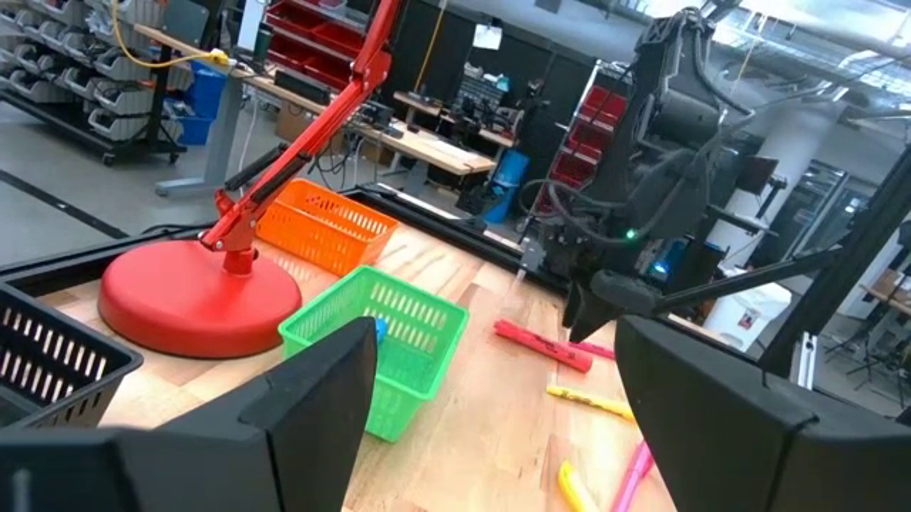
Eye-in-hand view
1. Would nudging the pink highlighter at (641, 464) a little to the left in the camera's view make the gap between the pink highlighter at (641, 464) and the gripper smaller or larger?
smaller
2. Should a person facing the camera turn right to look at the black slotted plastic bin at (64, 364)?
yes
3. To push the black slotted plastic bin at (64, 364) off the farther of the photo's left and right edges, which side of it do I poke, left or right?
left
